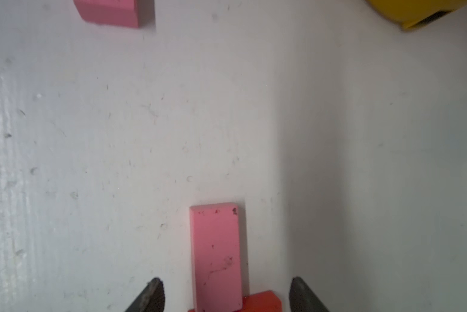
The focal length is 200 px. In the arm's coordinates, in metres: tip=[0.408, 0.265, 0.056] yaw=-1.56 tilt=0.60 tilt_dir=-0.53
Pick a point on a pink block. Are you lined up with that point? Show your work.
Pink block: pixel (217, 293)
Going straight down, the gripper lands at: (213, 266)
Error right in the picture ~ 0.003 m
Error up in the picture ~ -0.016 m
Picture right, in the arm's axes = (cos(yaw), sin(yaw)) = (cos(-1.56), sin(-1.56)) = (0.011, -1.000)
Picture up, in the arm's axes = (-sin(yaw), cos(yaw)) = (1.000, 0.011)
Move = error right * picture right + error up * picture up = 0.003 * (0.011, -1.000) + (-0.016) * (1.000, 0.011) = (-0.016, -0.003) m
New position = tip + move = (0.408, 0.265) + (-0.016, -0.003) = (0.392, 0.262) m
Distance to move = sqrt((-0.016)**2 + (-0.003)**2) = 0.016 m
Lined up (within 0.02 m)? 0.016 < 0.02, so yes
